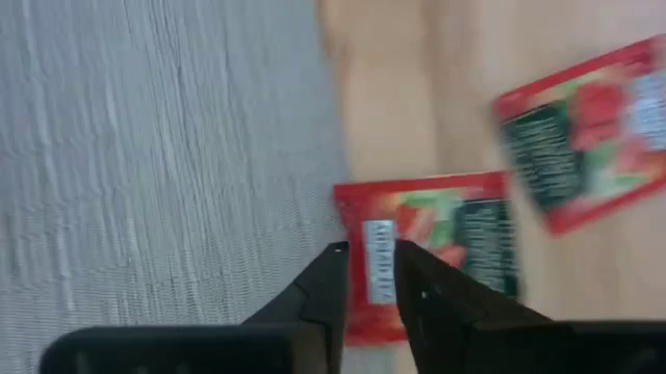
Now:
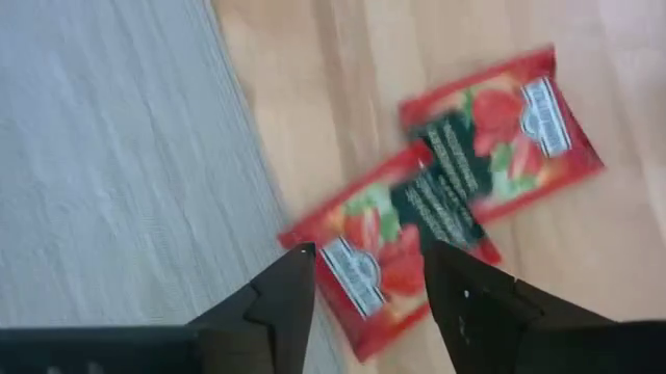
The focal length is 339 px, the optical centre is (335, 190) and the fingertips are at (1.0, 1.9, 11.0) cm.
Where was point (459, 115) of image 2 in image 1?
[560, 109]
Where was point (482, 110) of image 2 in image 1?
[584, 103]
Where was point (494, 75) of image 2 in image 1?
[601, 66]
